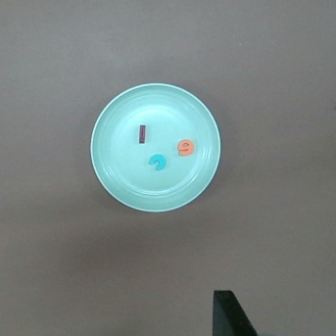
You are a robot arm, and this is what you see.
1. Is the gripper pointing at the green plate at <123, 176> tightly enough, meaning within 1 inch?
Yep
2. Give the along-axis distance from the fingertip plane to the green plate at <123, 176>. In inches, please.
17.3
